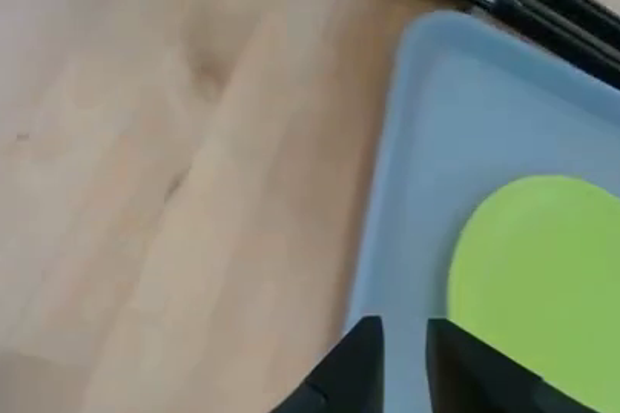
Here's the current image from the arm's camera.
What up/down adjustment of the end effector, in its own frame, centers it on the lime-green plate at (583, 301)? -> down by 114 millimeters
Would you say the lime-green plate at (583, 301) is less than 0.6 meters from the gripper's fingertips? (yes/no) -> yes
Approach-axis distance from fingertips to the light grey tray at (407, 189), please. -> 277 millimeters
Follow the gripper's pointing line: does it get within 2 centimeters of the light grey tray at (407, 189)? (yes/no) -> no
